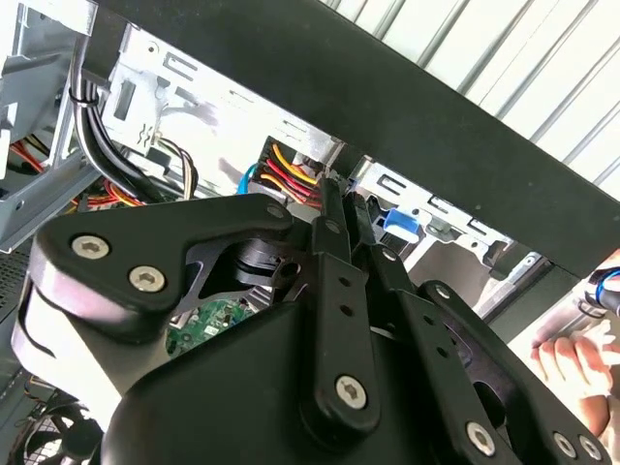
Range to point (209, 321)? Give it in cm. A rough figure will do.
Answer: approximately 41 cm
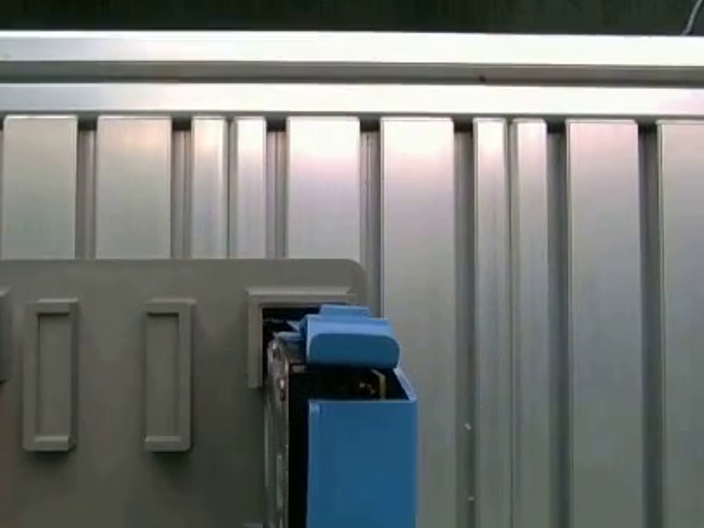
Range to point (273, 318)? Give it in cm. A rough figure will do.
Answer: approximately 26 cm
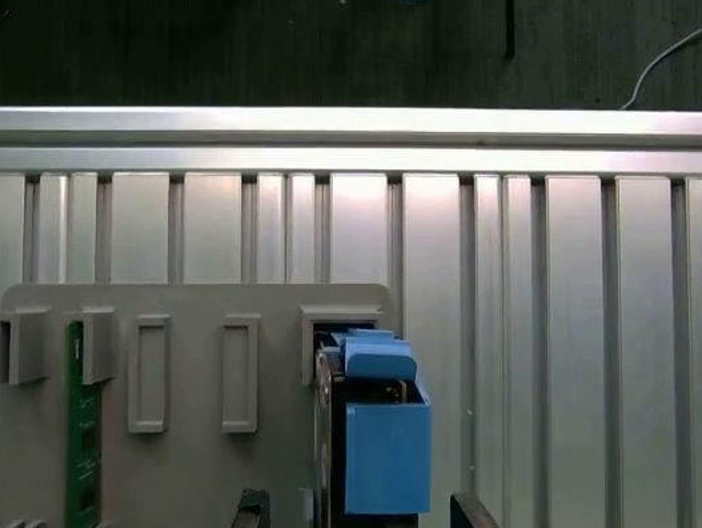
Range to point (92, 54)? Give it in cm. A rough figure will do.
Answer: approximately 111 cm
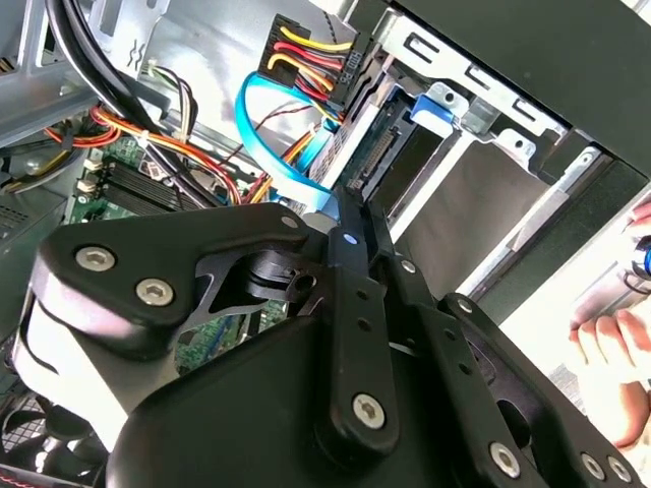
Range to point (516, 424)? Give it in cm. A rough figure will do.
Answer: approximately 10 cm
